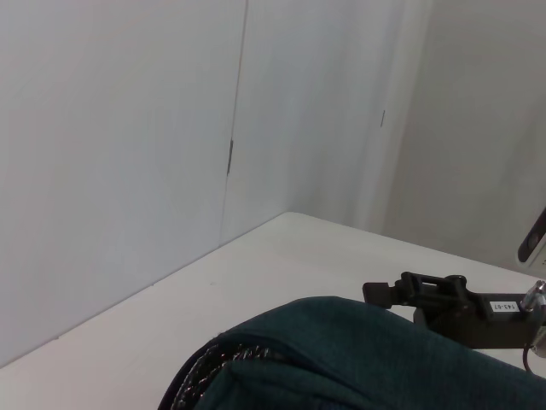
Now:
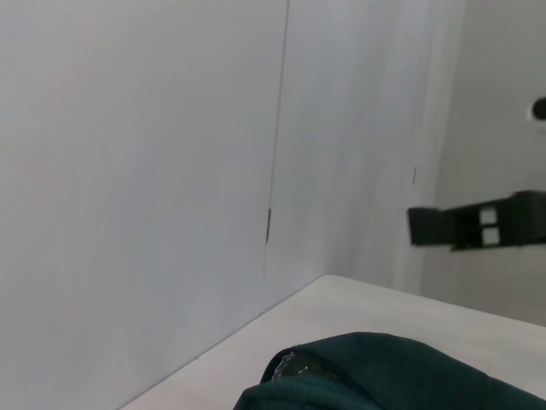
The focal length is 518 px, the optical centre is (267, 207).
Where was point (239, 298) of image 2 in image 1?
[198, 229]
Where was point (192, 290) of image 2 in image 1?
[148, 218]
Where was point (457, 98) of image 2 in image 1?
[430, 43]
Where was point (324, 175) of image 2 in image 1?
[289, 111]
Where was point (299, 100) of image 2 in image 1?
[266, 28]
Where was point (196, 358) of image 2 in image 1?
[152, 285]
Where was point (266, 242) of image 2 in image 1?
[227, 175]
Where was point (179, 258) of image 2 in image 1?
[134, 184]
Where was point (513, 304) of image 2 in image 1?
[468, 249]
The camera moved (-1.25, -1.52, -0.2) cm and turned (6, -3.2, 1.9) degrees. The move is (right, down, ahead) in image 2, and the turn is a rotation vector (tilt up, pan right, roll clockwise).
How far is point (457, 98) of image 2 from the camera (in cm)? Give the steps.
In image 1: (430, 43)
Lens distortion: small
Without the rotation = (430, 43) rotated by (-6, 3.2, -1.9) degrees = (453, 93)
Parallax in y = 93 - 98 = -5 px, too small to triangulate
Depth ≈ 153.5 cm
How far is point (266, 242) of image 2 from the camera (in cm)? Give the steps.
In image 1: (227, 175)
Lens distortion: small
Without the rotation = (227, 175) rotated by (-6, 3.2, -1.9) degrees = (256, 230)
Parallax in y = 230 - 242 = -12 px
Pixels from centre = 230 - 207 = 23 px
Depth = (focal length · move down - pixels from centre · move ahead) / parallax = (518 · (-1.52) - 23 · (-0.2)) / (-12) = (-787.36 - (-4.6)) / (-12) = -782.76 / (-12) = 65.2 cm
